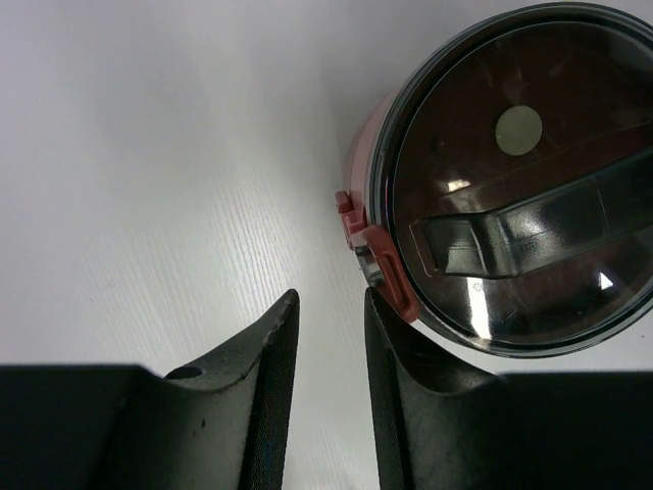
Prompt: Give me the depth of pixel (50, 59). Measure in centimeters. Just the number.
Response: 30.3

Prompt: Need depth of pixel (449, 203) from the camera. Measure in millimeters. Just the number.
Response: 166

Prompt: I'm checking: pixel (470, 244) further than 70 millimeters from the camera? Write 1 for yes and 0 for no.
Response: 1

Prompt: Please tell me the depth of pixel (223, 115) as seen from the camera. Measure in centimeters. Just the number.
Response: 31.7

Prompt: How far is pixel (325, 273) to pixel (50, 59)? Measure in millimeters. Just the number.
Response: 272

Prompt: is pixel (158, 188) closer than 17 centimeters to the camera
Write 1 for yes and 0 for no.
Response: 0

